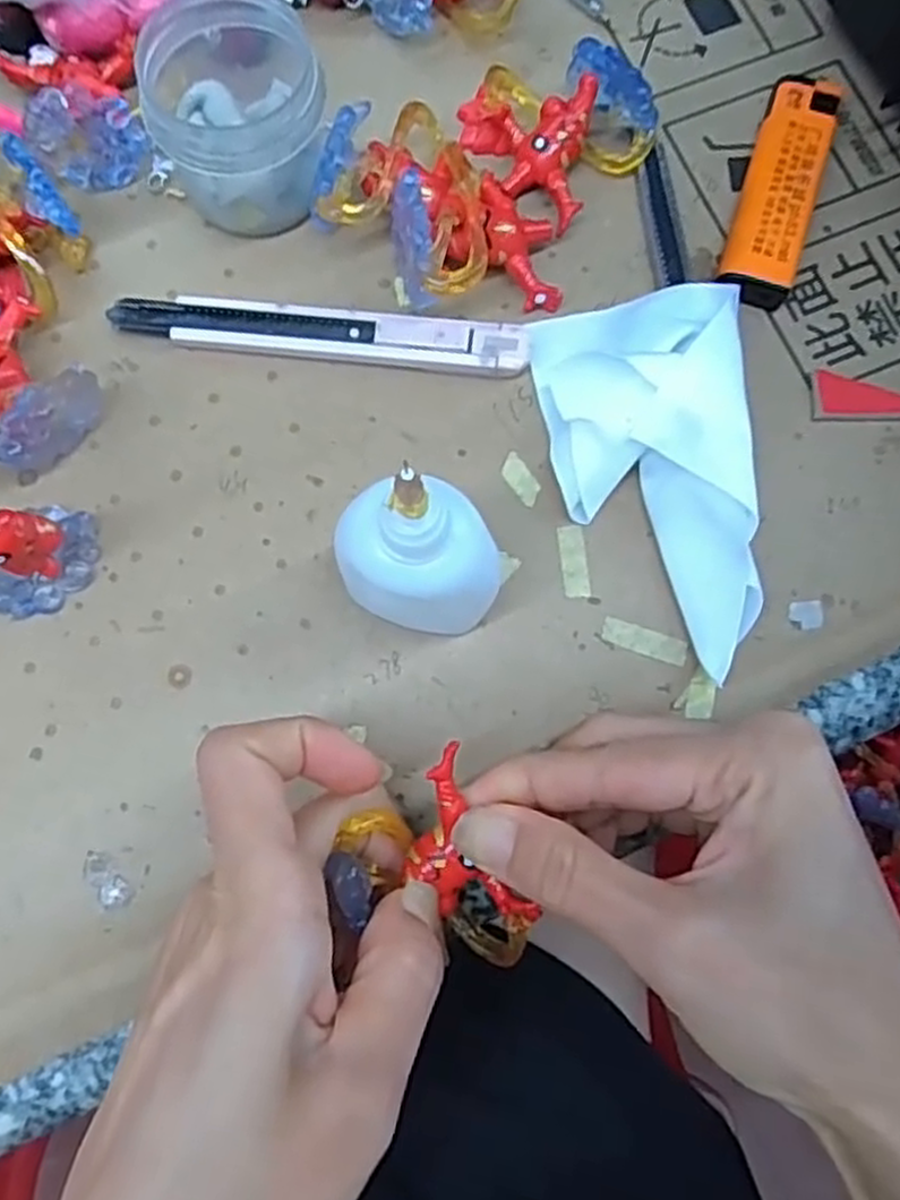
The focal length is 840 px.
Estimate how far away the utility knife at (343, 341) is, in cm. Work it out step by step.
Edge pixels: (107, 312), (528, 352)
Real size across the line of sight ≈ 13.4 cm
Apparent size = √((528 - 107)² + (352 - 312)²) = 423 px
Distance from the camera = focal length · real size / apparent size = 840 · 13.4 / 423 = 26.6 cm
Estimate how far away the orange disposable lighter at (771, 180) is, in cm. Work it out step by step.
Edge pixels: (815, 79), (748, 305)
Real size across the line of sight ≈ 7.8 cm
Apparent size = √((815 - 748)² + (305 - 79)²) = 236 px
Distance from the camera = focal length · real size / apparent size = 840 · 7.8 / 236 = 27.8 cm
